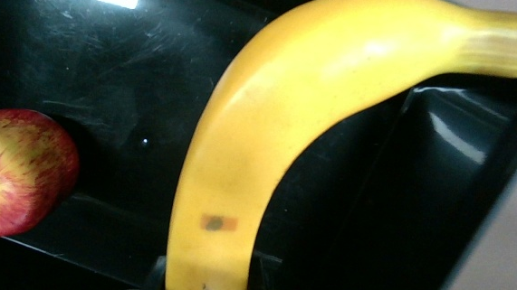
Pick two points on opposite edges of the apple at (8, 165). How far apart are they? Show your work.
Actual size ≈ 7.1 cm
Edge pixels: (8, 109), (8, 234)
Apparent size = 234 − 109 = 125 px
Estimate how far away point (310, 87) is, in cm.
10.1
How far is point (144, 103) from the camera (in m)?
0.23
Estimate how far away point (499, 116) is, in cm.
16.1
